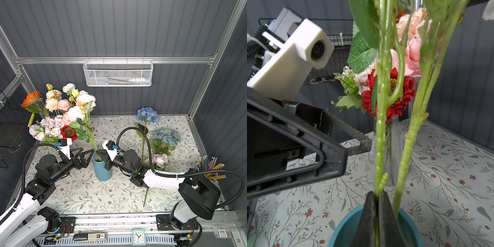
(1) Work out how far the spot at (476, 75) is from the camera's viewpoint. (in centimeters)
Solution: Approx. 47.3 cm
(2) How far is the spot at (332, 146) from me, looking through this camera? (in centimeters)
Solution: Approx. 8.0 cm
(3) Could you estimate how much farther the spot at (487, 239) is from the camera than the spot at (256, 114)? (in centimeters)
Solution: Approx. 18.6 cm
(4) I'm checking: the spot at (287, 236) further than 14 cm from the camera? (yes/no)
Solution: Yes
(5) Where along the depth axis is the spot at (473, 212), counting from the camera? (in centimeters)
Solution: Approx. 30.9 cm
(6) Say whether the spot at (471, 231) is located less than 60 cm from the camera that shot this. (yes/no)
Solution: Yes
(7) Compute the norm of the vector from the spot at (487, 239) to the spot at (256, 114). (in centimeters)
Solution: Approx. 41.1 cm
